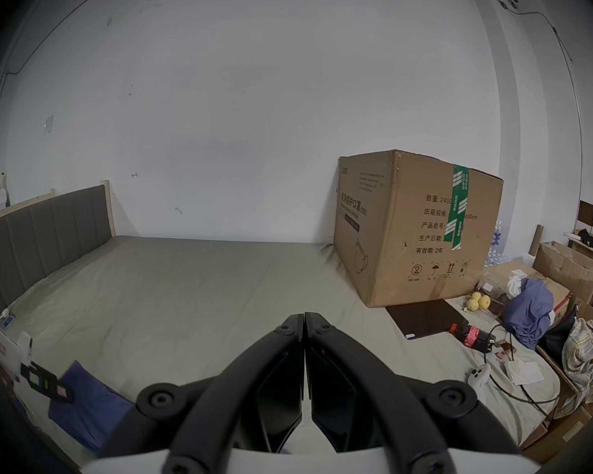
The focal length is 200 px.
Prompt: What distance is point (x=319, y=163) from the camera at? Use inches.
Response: 41.7 inches

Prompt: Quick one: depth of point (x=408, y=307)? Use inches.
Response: 24.3 inches

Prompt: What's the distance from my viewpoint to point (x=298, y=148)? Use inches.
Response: 40.5 inches

